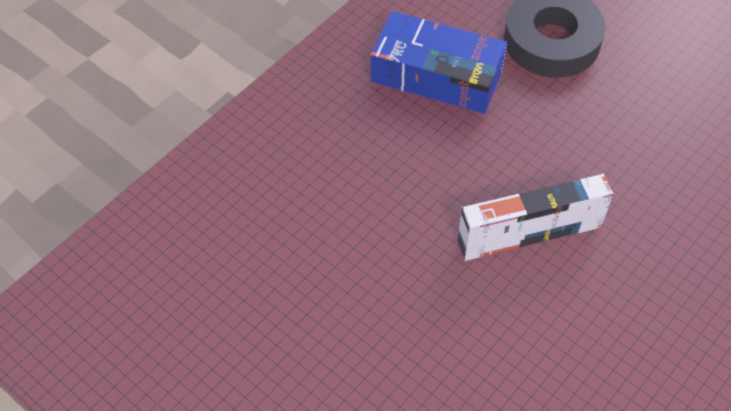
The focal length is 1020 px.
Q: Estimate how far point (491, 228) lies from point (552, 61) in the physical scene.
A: 16 centimetres
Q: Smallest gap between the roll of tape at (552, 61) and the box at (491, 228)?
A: 11 centimetres
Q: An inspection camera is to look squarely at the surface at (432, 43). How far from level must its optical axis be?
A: 90°
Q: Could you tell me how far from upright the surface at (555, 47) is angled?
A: 90°
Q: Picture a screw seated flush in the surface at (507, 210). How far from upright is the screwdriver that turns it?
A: 1°
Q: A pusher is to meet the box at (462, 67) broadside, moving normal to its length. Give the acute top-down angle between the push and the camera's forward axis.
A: 20°
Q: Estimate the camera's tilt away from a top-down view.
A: 33°
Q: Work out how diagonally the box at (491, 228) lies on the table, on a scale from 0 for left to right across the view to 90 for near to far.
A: 15°
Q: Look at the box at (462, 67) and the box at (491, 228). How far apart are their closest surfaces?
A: 9 centimetres
